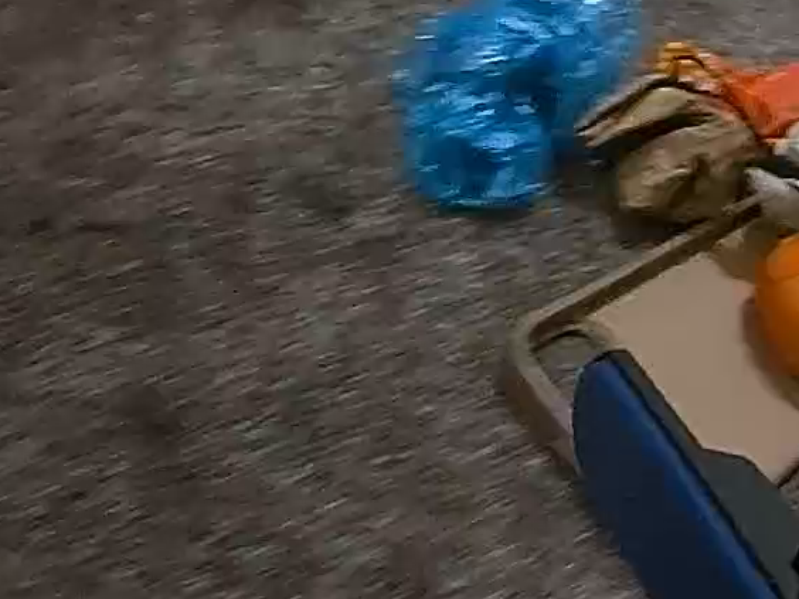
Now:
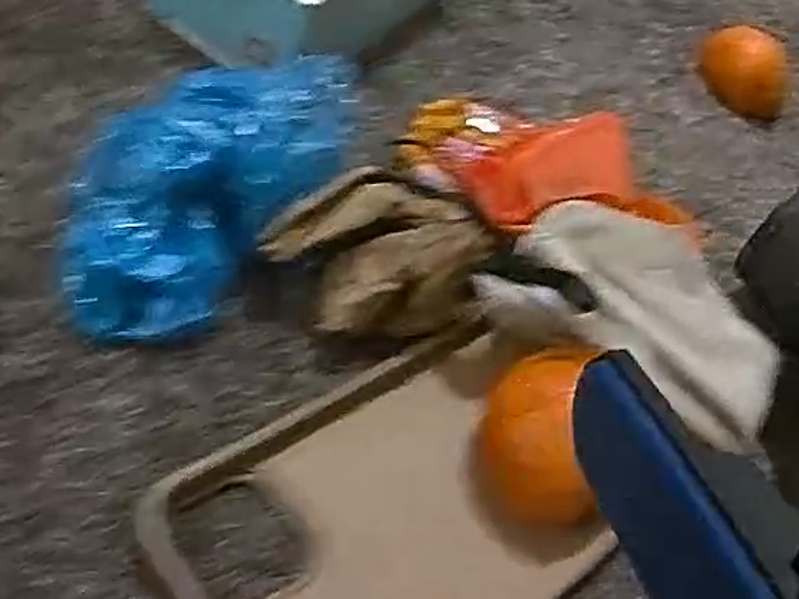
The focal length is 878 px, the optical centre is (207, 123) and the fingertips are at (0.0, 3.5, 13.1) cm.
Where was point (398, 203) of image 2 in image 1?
[690, 102]
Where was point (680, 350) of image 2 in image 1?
out of view
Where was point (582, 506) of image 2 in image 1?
out of view
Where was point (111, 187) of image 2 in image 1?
[444, 74]
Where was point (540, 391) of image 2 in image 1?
out of view
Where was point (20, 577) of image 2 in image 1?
[400, 406]
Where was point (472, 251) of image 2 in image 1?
[745, 148]
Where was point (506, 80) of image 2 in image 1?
[716, 34]
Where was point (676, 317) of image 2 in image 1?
out of view
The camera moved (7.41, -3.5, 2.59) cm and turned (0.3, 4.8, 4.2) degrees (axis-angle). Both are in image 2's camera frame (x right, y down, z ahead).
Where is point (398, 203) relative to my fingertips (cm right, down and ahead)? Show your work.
In image 1: (690, 102)
Lens distortion: too large to triangulate
Depth by eye: about 22.0 cm
Right of the camera = (x - centre x) * depth / focal length = (398 - 207) * 22.0 / 878 = 4.8 cm
Down from the camera = (y - centre y) * depth / focal length = (203 - 123) * 22.0 / 878 = 2.0 cm
From the fingertips = (right, down, depth) - fingertips = (4.8, 2.0, 22.0) - (0.0, 3.5, 13.1) = (4.8, -1.5, 8.9) cm
Between the fingers? no
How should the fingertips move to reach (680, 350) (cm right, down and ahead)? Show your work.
In image 1: out of view, so can't triangulate
Depth by eye: about 18.3 cm
Right of the camera: about 11.3 cm
Down from the camera: about 5.4 cm
From the fingertips = (right, down, depth) - fingertips = (11.3, 5.4, 18.3) - (0.0, 3.5, 13.1) = (11.3, 1.9, 5.2) cm
Between the fingers? no
